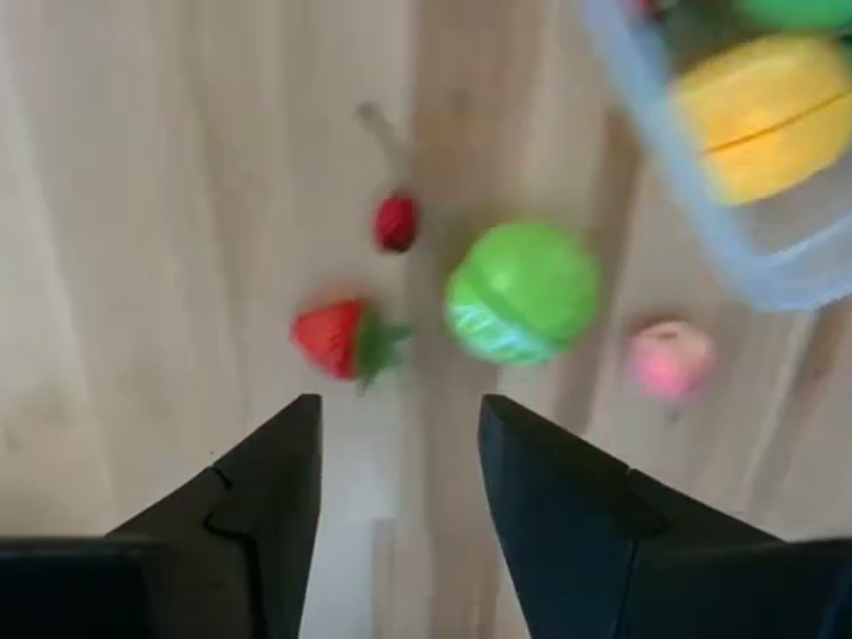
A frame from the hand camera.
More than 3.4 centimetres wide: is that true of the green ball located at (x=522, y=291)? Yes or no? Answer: Yes.
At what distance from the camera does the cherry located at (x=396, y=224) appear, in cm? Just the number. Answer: 20.4
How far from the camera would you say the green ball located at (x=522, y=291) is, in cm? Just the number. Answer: 19.3
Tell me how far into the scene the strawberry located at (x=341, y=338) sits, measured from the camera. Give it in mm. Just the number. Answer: 217
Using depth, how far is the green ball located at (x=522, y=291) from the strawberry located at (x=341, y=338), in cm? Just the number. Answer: 6.8
